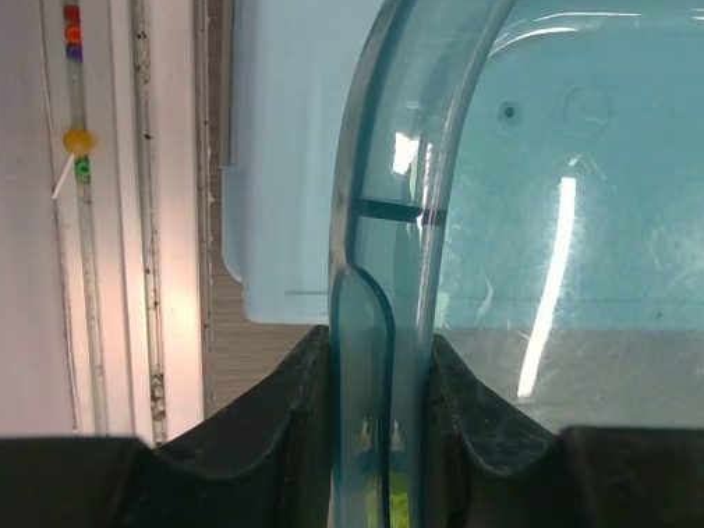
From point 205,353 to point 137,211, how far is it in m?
0.089

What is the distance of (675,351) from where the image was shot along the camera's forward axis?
0.257 meters

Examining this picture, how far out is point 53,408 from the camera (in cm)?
36.8

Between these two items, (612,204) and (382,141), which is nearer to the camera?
(382,141)

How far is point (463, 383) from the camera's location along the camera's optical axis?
102 mm

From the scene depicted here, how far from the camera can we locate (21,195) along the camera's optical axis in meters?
0.337

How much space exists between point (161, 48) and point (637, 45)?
0.227m

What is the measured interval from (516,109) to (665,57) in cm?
6.5

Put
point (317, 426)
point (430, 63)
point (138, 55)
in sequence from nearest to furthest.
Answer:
point (317, 426)
point (430, 63)
point (138, 55)

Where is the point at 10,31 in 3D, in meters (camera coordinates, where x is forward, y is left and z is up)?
(0.315, 0.174, 0.119)

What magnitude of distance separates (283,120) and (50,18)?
0.177 m

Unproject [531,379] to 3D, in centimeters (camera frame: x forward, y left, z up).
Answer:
(24.9, -7.6, -4.9)

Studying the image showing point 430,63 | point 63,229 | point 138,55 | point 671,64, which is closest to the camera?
point 430,63

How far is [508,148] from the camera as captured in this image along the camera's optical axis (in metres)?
0.230

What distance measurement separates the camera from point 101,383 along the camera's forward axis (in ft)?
1.223

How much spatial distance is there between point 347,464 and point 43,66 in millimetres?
292

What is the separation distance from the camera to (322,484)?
0.388 feet

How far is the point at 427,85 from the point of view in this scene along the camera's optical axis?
128 mm

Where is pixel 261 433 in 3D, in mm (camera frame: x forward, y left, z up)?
(82, 12, -23)

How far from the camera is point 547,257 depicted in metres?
0.242

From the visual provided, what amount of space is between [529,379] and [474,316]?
0.121 ft

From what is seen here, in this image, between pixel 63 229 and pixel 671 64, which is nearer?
pixel 671 64

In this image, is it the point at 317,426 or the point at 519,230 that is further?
the point at 519,230
